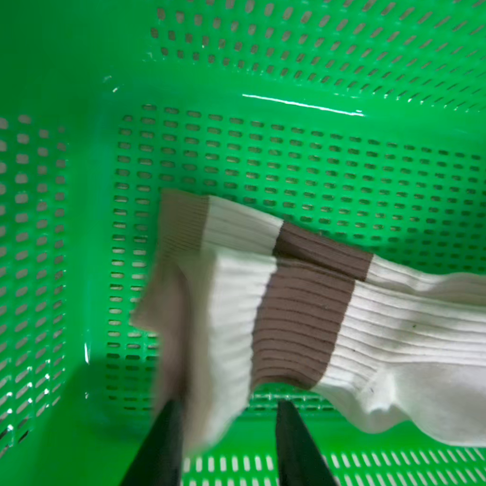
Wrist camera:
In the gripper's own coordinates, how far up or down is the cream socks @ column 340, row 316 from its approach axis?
down: 2.6 cm
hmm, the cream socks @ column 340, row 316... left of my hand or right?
right
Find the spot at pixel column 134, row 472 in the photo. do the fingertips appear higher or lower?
higher
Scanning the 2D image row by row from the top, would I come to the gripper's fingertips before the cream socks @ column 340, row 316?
no
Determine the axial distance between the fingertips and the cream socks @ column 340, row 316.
7.5 cm
